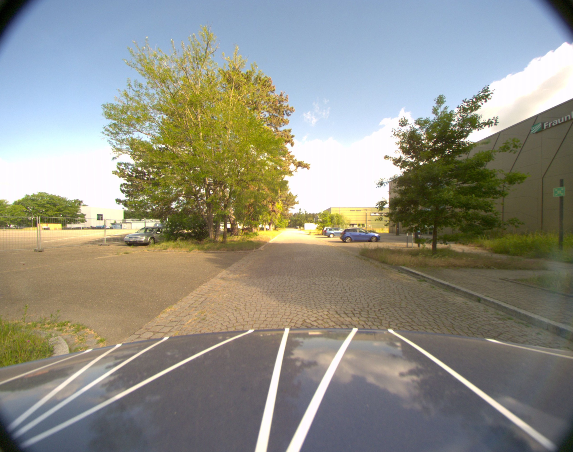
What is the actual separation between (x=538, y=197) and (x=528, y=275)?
48.5ft

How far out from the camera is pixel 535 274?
6772mm

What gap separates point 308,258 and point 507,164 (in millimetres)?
20764

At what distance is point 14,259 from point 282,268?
1286 centimetres

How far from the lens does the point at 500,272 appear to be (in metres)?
6.92

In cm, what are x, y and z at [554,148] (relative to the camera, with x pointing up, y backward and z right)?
(574, -1444, 1919)

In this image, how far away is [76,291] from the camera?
516cm

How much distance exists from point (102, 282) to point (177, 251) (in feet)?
21.0

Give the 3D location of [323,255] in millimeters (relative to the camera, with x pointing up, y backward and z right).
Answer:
(-1566, -11359, 2010)

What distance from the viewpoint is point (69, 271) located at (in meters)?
7.26

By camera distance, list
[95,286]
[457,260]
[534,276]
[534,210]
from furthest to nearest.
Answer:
[534,210] > [457,260] > [534,276] > [95,286]

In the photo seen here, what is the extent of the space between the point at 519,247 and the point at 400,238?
14.6 m

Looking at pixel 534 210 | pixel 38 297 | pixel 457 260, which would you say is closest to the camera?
pixel 38 297

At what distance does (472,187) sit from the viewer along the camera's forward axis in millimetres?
7756

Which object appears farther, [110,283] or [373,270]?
[373,270]

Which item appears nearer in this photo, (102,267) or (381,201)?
(102,267)

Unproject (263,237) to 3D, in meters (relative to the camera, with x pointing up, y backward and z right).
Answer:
(-1.10, -23.26, -2.80)

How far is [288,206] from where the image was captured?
149 ft

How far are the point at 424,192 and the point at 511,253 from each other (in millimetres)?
6824

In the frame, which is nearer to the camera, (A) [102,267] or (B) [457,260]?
(A) [102,267]

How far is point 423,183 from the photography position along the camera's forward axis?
8.07 meters

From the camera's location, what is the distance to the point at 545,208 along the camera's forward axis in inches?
590

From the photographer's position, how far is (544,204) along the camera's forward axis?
14983mm
